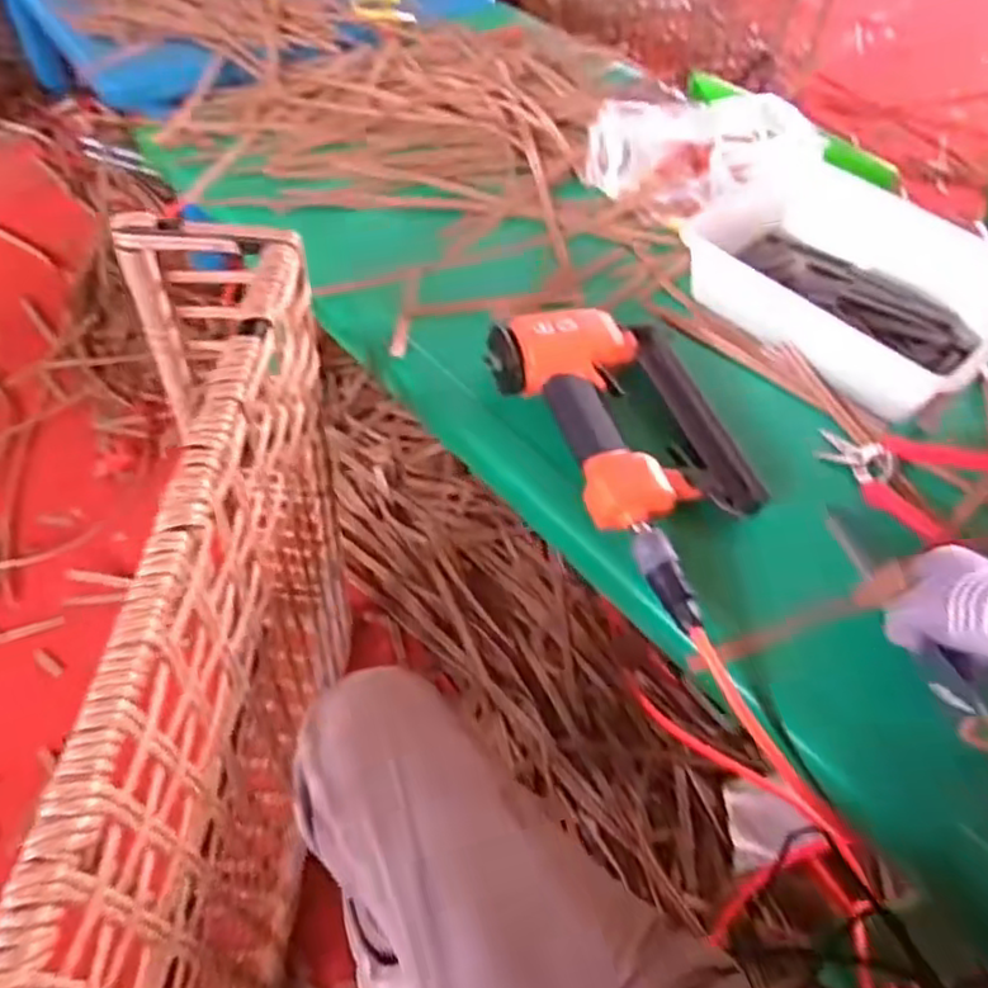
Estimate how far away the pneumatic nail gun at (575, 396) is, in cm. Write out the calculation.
Edge pixels: (527, 314), (745, 516)
True span ~ 23.9 cm
Span in the image = sqrt((745 - 527)**2 + (516 - 314)**2) = 297 px
Focal length ~ 800 px
Depth = focal length * true span / span in the image = 800 * 23.9 / 297 = 64.4 cm
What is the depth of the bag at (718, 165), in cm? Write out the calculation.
Edge pixels: (584, 164), (824, 147)
True span ~ 25.6 cm
Span in the image = sqrt((824 - 584)**2 + (164 - 147)**2) = 241 px
Depth = focal length * true span / span in the image = 800 * 25.6 / 241 = 85.0 cm
